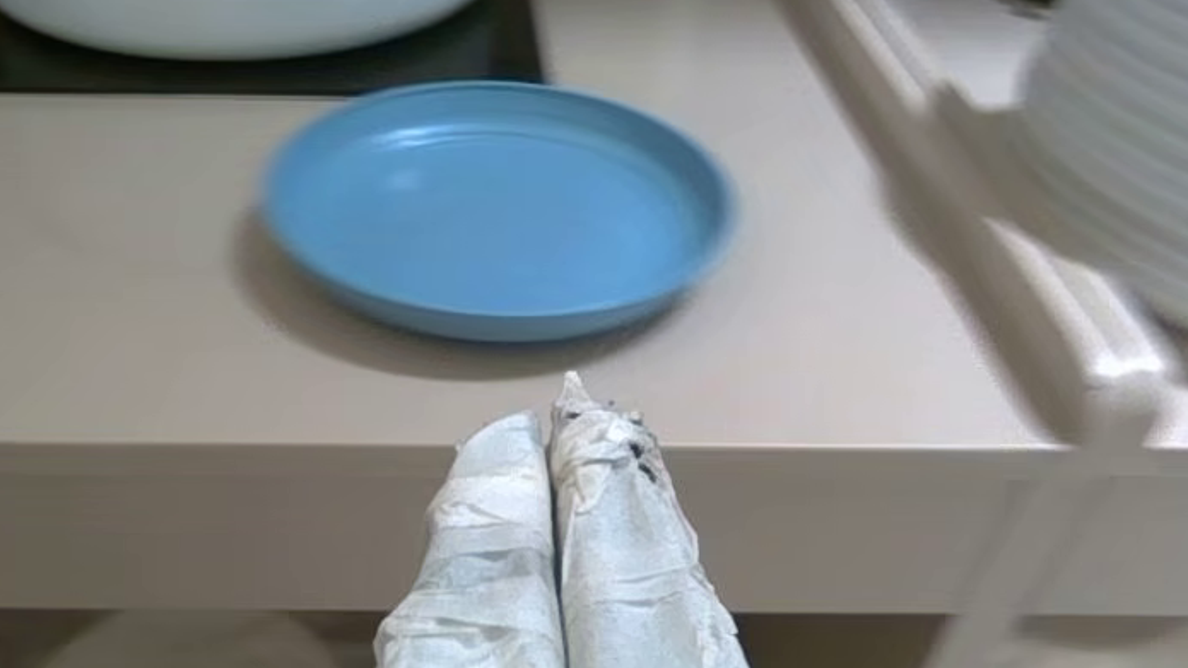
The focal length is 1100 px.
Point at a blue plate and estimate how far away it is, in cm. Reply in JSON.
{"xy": [501, 214], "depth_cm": 47.4}
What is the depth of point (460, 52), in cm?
59.4
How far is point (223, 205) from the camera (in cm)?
47.8
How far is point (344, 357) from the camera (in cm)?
40.5
